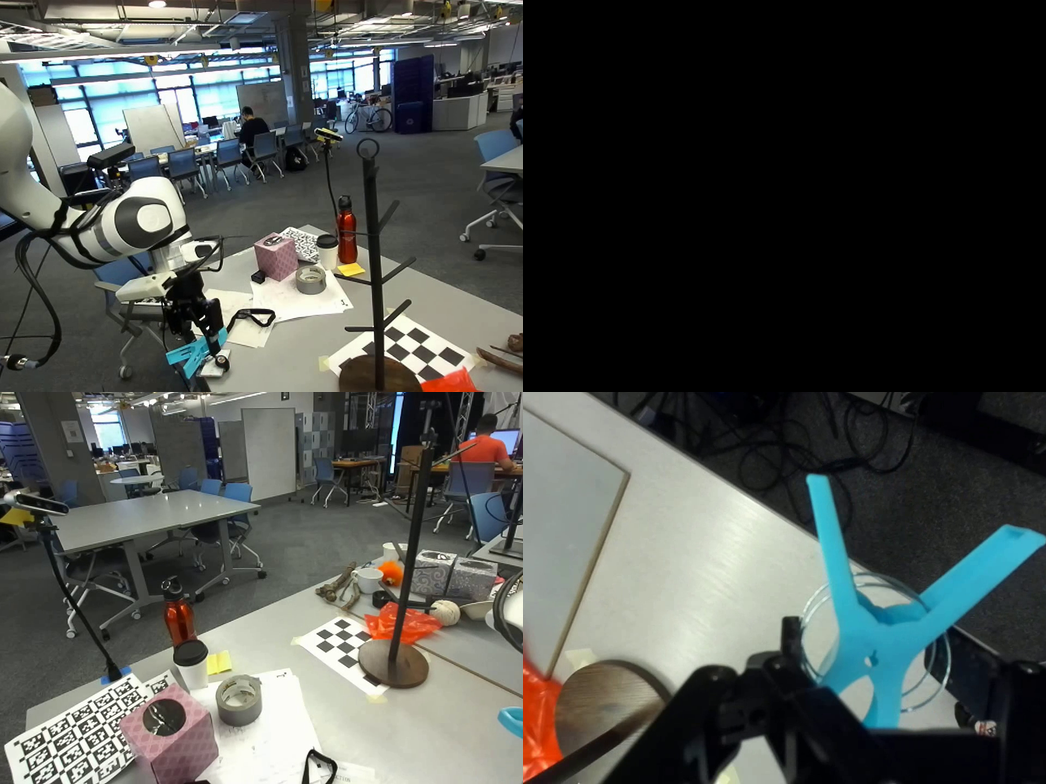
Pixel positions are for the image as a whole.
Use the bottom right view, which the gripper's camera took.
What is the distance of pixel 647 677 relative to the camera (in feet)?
1.43

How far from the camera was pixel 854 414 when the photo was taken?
1.06 meters

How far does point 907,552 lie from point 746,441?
0.56 metres

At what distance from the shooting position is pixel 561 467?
44.6 centimetres

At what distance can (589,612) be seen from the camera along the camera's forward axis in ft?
1.52

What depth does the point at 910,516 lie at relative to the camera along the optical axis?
3.445 feet

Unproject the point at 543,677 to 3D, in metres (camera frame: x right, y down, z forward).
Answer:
(-0.294, 0.110, 0.491)

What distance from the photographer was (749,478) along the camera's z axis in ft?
3.93

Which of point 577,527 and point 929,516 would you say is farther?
point 929,516

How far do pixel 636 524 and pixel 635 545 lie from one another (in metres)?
0.02

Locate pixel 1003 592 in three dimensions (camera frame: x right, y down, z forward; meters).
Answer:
(0.542, 0.011, 0.982)

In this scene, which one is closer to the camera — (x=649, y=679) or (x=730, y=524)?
(x=730, y=524)

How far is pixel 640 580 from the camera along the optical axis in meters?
0.43

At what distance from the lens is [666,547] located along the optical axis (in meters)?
0.42

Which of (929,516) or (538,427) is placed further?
(929,516)

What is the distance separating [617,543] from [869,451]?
2.653 feet
